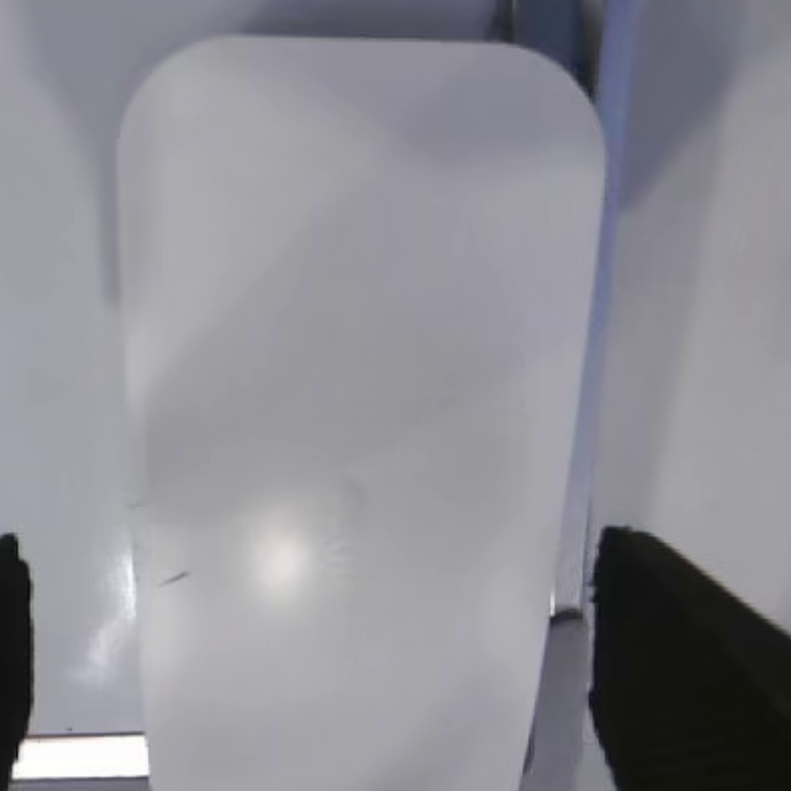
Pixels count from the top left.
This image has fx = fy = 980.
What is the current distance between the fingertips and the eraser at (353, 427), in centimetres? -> The eraser at (353, 427) is located 2.4cm from the end effector's fingertips.
